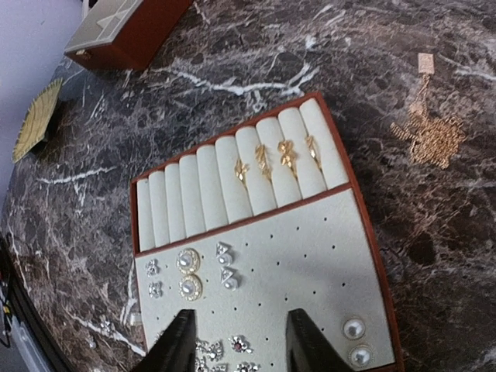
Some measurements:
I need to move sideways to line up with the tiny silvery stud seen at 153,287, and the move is 57 millimeters to the left.
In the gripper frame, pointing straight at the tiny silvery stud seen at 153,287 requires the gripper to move down.
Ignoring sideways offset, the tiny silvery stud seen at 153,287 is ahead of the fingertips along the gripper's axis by 52 millimeters.
